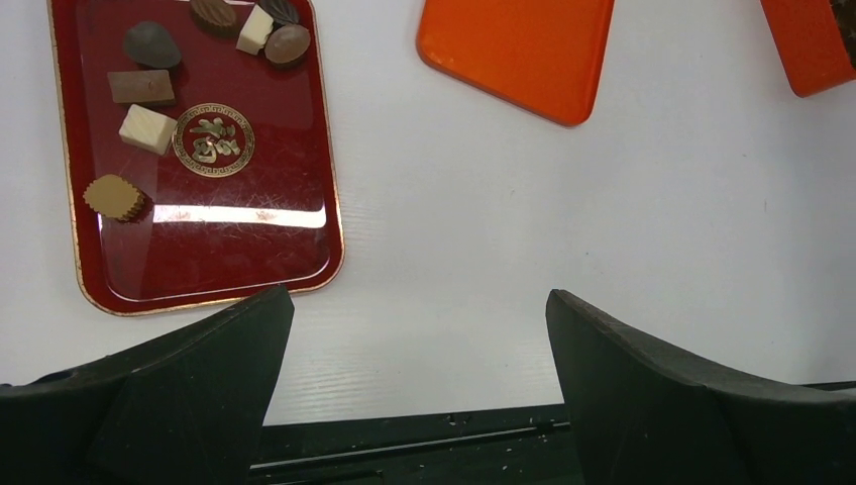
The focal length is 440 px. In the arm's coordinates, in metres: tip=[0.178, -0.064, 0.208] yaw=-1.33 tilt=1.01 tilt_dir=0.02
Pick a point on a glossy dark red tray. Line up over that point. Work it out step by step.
Glossy dark red tray: at (233, 234)
Going straight down, the gripper lands at: (344, 288)
Gap right in the picture: about -0.082 m
Gap up in the picture: about 0.039 m
Picture right, in the arm's axes = (cos(yaw), sin(yaw)) = (cos(-1.33), sin(-1.33)) = (0.238, -0.971)
Picture up, in the arm's axes = (-sin(yaw), cos(yaw)) = (0.971, 0.238)
Move = gap right * picture right + gap up * picture up = -0.082 * (0.238, -0.971) + 0.039 * (0.971, 0.238) = (0.018, 0.089) m
Goal = tip + move = (0.178, -0.064) + (0.018, 0.089) = (0.196, 0.025) m
Distance to move = sqrt(0.018^2 + 0.089^2) = 0.091 m
Lined up already (within 0.02 m)? 0.091 >= 0.02, so no
